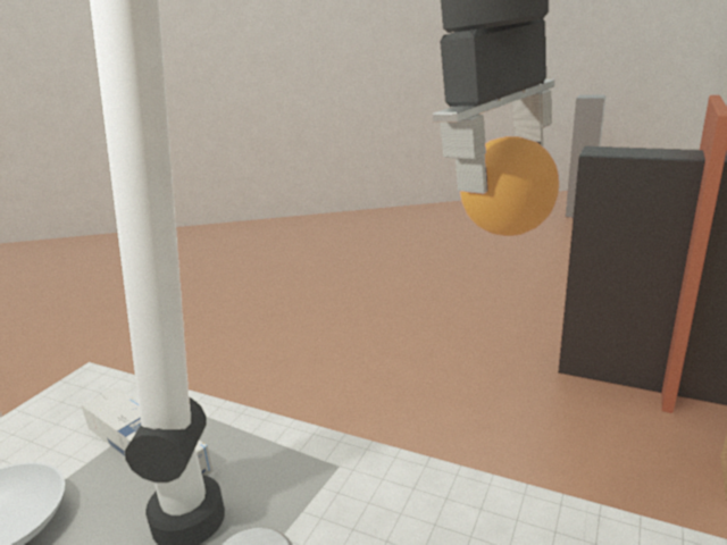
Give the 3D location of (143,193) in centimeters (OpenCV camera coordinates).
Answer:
(-17.0, -6.1, 43.8)

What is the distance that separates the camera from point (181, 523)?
565 mm

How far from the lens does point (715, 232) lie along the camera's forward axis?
167.0 cm

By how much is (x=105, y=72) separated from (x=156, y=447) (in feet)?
1.084

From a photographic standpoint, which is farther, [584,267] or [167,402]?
[584,267]

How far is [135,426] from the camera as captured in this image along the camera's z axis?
0.700 metres

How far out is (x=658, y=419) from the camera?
1818mm

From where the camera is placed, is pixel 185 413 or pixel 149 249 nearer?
pixel 149 249

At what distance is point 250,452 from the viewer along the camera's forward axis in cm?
70.5

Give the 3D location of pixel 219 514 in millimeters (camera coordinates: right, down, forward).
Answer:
(-151, 254, 595)

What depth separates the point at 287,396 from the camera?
2044mm

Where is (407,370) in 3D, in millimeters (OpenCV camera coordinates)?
(166, 373, 2152)

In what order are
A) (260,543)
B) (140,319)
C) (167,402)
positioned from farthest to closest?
(167,402), (140,319), (260,543)

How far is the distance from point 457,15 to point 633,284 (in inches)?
66.25

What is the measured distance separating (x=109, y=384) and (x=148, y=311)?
45.3 centimetres

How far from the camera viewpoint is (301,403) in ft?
6.571

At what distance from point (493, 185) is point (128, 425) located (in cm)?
54.7

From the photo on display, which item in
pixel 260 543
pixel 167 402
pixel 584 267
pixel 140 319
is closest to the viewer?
pixel 260 543

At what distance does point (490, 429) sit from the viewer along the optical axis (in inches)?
71.66

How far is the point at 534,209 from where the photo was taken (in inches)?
16.06

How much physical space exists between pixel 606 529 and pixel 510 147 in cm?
40.9

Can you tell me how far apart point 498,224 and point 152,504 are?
0.456 meters
